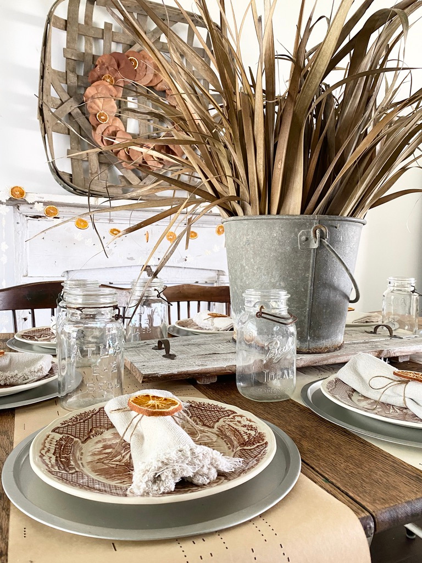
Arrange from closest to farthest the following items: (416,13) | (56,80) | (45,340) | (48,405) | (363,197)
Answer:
1. (48,405)
2. (363,197)
3. (45,340)
4. (56,80)
5. (416,13)

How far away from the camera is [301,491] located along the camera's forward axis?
1.32 ft

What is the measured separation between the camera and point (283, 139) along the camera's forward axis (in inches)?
29.8

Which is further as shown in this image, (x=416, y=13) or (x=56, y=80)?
(x=416, y=13)

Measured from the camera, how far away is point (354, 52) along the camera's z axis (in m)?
0.79

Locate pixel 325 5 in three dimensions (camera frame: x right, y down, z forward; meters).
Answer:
(0.70, -1.69, 2.68)

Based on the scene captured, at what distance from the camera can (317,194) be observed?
0.79 m

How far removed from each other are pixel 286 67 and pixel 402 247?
147 centimetres

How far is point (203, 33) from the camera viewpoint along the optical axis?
2.31m

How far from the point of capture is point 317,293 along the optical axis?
0.79m

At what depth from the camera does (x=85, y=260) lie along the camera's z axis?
2137 mm

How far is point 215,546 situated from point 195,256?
2078 millimetres

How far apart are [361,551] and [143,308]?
2.22 ft

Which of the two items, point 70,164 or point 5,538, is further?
point 70,164

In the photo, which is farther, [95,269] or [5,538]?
[95,269]

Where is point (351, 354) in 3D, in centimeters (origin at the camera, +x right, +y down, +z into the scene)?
(26, 14, 82)

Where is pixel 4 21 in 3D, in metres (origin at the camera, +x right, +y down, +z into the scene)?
(-0.92, -1.15, 1.94)

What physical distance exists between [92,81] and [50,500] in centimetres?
202

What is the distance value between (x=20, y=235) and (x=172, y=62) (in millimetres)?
1421

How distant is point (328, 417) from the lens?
562 mm

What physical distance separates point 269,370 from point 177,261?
1.72 meters

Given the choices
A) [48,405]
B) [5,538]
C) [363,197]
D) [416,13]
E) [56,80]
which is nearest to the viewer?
[5,538]

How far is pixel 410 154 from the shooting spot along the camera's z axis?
33.7 inches
